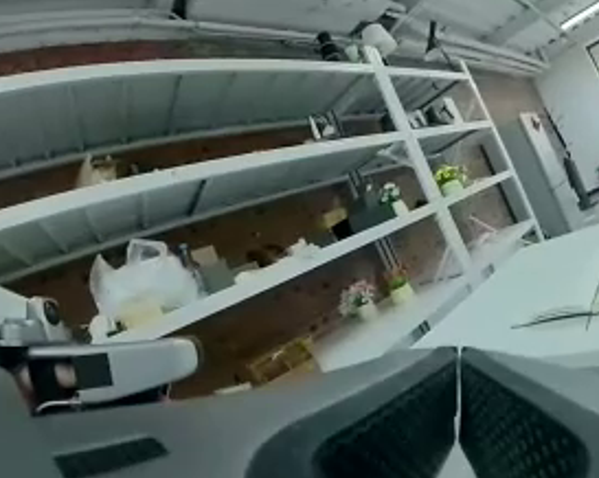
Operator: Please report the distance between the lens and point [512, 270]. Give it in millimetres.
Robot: 731 millimetres
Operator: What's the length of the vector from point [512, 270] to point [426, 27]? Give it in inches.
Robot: 108 inches
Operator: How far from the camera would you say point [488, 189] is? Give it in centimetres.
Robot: 286 centimetres
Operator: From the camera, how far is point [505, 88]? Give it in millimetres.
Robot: 3807 millimetres
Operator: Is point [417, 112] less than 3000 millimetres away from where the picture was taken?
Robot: Yes
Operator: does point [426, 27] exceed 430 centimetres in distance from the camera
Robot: No
